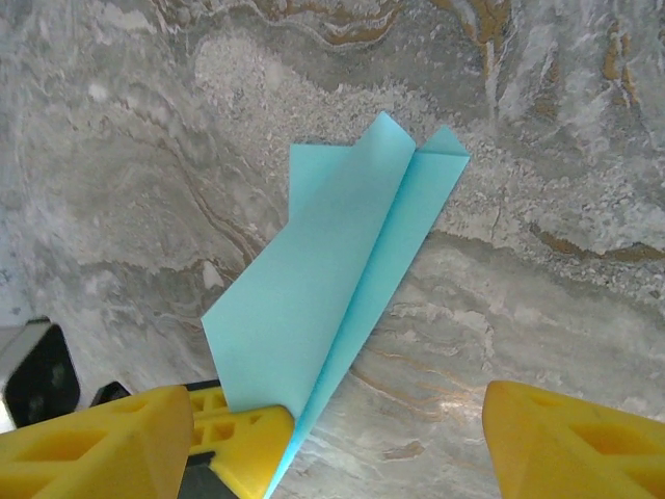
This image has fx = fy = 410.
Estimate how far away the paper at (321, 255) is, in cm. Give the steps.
Real size ≈ 13.9 cm
Opposite edges: (234, 410), (396, 125)
Apparent size = √((396 - 234)² + (410 - 125)²) = 328 px
Depth = focal length · real size / apparent size = 410 · 13.9 / 328 = 17.4 cm
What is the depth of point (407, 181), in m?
0.15
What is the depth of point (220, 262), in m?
0.24
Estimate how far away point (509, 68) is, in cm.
11.9
